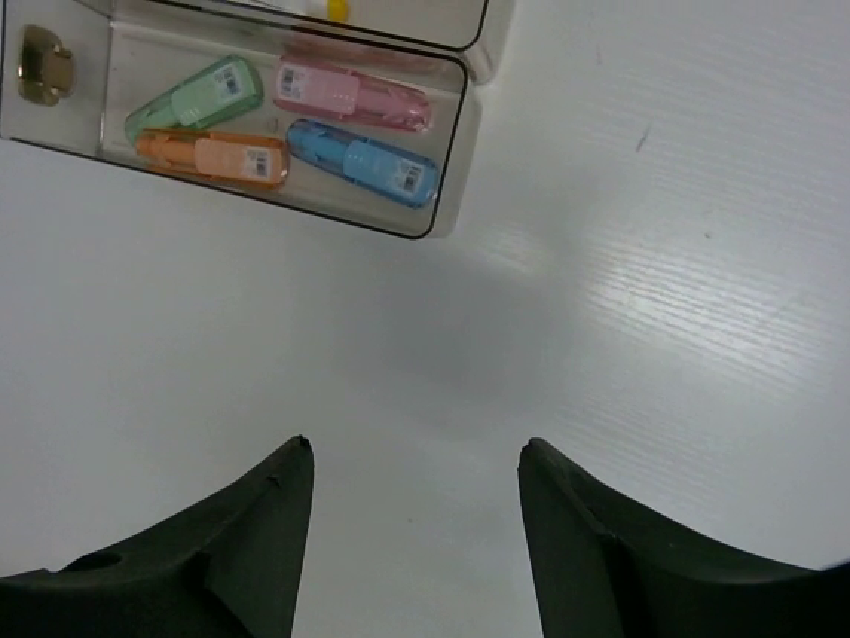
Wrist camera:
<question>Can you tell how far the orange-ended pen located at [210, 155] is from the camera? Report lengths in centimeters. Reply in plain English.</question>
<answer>The camera sees the orange-ended pen located at [210, 155] at a depth of 31.6 centimeters.</answer>
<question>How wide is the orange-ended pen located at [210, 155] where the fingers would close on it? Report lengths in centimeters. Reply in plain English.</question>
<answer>Width-wise, the orange-ended pen located at [210, 155] comes in at 2.4 centimeters.</answer>
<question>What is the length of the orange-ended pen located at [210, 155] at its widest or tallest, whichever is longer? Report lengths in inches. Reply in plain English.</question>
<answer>At its longest, the orange-ended pen located at [210, 155] measures roughly 3.4 inches.</answer>
